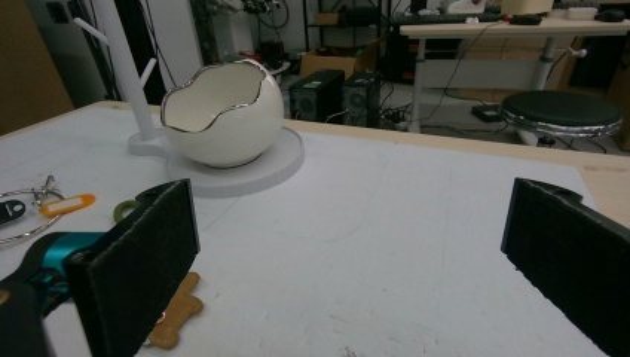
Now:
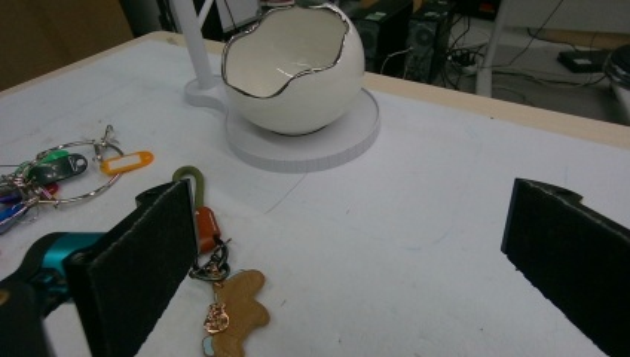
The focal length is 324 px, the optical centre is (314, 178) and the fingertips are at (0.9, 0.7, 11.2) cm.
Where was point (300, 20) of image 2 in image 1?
[228, 73]
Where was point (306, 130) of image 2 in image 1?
[238, 161]
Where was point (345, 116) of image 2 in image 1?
[272, 149]
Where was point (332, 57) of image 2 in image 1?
[252, 96]
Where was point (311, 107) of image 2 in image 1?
[239, 140]
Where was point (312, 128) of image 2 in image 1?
[243, 159]
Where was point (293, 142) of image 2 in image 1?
[227, 172]
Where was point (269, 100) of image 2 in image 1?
[201, 134]
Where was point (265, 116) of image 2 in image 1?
[200, 151]
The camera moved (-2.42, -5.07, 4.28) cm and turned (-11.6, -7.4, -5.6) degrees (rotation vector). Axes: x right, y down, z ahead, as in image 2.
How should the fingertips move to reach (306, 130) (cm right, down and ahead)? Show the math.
Same point in image 1: (238, 161)
Lens distortion: small
Without the rotation = (238, 161) rotated by (11.6, 7.4, 5.6) degrees = (285, 89)
Shift in y = 89 − 130 = -41 px
Pixels from centre = 89 − 178 = -89 px
Depth = (focal length × move down − pixels from centre × move ahead) / shift = (324 × (-5.07) − (-89) × 4.28) / (-41) = (-1642.68 − (-380.92)) / (-41) = -1261.76 / (-41) = 30.8 cm
Right of the camera = (x − centre x) × depth / focal length = (306 − 314) × 30.8 / 324 = -0.8 cm
Down from the camera = (y − centre y) × depth / focal length = (130 − 178) × 30.8 / 324 = -4.6 cm
From the fingertips = (right, down, depth) − fingertips = (-0.8, -4.6, 30.8) − (0.9, 0.7, 11.2) = (-1.7, -5.3, 19.6) cm
Between the fingers? no
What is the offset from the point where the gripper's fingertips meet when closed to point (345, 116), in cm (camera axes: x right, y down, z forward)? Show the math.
Same point in image 1: (272, 149)
Lens distortion: small
Without the rotation = (272, 149) rotated by (11.6, 7.4, 5.6) degrees = (320, 79)
Shift in y = 79 − 116 = -37 px
Pixels from centre = 79 − 178 = -99 px
Depth = (focal length × move down − pixels from centre × move ahead) / shift = (324 × (-5.07) − (-99) × 4.28) / (-37) = (-1642.68 − (-423.72)) / (-37) = -1218.96 / (-37) = 32.9 cm
Right of the camera = (x − centre x) × depth / focal length = (345 − 314) × 32.9 / 324 = 3.1 cm
Down from the camera = (y − centre y) × depth / focal length = (116 − 178) × 32.9 / 324 = -6.3 cm
From the fingertips = (right, down, depth) − fingertips = (3.1, -6.3, 32.9) − (0.9, 0.7, 11.2) = (2.2, -7.0, 21.7) cm
Between the fingers? no
